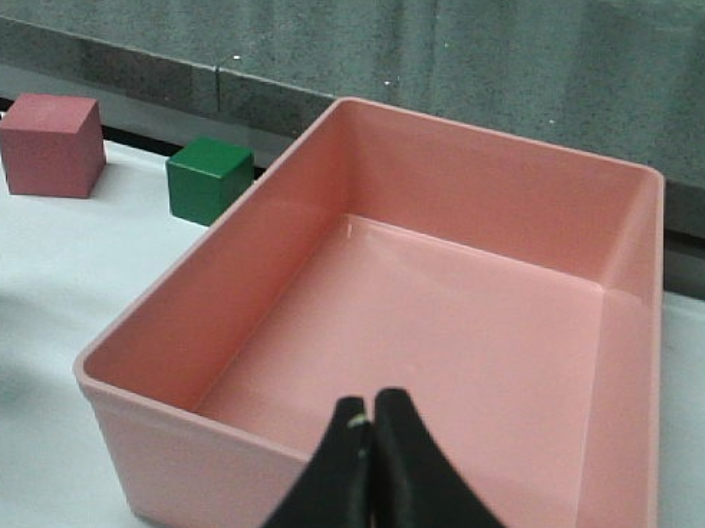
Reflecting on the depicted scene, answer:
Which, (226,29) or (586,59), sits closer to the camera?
(226,29)

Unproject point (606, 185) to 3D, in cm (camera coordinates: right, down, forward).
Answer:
(17.9, -5.5, 49.5)

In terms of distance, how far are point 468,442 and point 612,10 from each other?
596mm

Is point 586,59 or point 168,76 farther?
point 586,59

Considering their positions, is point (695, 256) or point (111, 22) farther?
point (111, 22)

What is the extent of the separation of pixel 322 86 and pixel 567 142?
0.638ft

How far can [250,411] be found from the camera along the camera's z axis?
0.413 metres

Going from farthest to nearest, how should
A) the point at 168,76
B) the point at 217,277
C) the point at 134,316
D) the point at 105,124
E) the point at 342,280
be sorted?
the point at 105,124
the point at 168,76
the point at 342,280
the point at 217,277
the point at 134,316

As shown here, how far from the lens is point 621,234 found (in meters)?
0.508

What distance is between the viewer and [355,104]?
1.726 feet

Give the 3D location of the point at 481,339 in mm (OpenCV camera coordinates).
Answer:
(88, 51, 479)

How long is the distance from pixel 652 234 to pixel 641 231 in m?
0.034

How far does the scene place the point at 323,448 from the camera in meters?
0.094

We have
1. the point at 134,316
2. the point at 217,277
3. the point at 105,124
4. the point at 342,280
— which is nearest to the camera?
the point at 134,316

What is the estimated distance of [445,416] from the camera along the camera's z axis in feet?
1.388

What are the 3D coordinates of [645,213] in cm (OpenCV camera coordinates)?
(19.7, -3.4, 47.3)

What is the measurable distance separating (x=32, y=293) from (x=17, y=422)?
111 millimetres

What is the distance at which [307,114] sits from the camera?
0.563 meters

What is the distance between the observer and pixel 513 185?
1.706ft

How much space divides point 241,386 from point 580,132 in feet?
1.058

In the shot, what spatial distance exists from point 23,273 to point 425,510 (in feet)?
1.579

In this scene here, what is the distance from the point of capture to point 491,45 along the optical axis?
2.226 feet

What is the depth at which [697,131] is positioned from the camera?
0.565 metres
